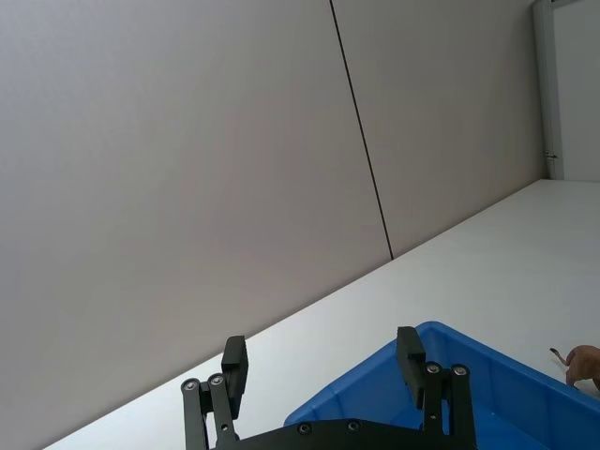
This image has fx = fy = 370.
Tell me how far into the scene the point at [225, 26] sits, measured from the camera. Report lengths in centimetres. Looks like 48.1 centimetres.
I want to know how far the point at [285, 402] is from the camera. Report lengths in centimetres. The depth is 41.7 centimetres.
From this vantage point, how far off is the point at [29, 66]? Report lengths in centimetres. It's 39.8 centimetres away.
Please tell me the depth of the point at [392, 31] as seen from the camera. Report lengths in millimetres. About 586 millimetres from the camera.
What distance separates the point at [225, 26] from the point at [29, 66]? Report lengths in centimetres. I'd say 23.0 centimetres.
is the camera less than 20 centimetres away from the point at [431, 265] No
